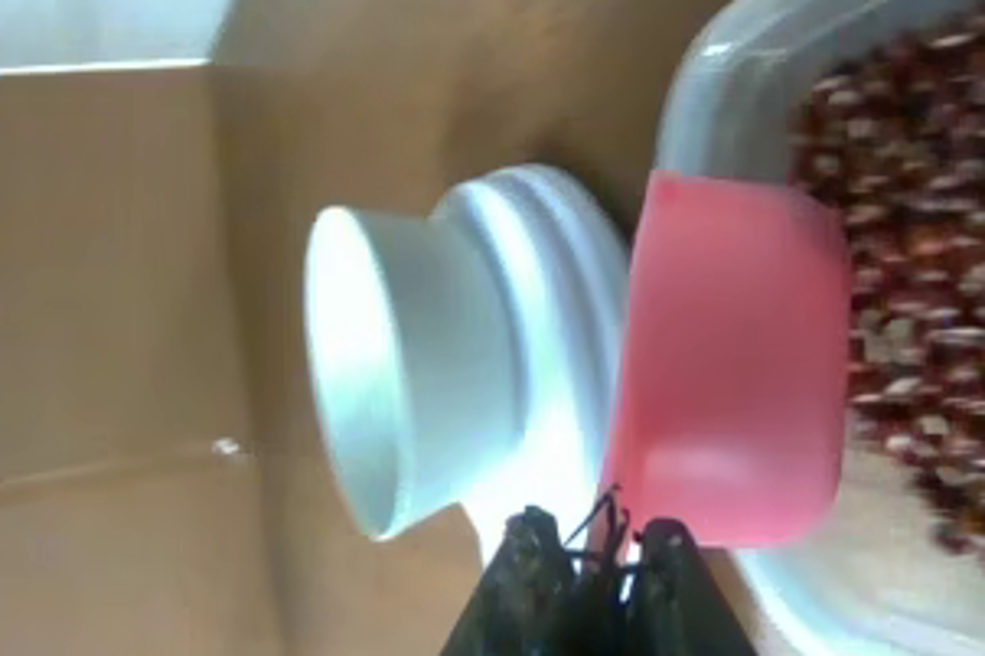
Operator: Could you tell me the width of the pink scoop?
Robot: Approx. 0.024 metres
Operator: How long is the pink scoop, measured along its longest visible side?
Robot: Approx. 0.039 metres
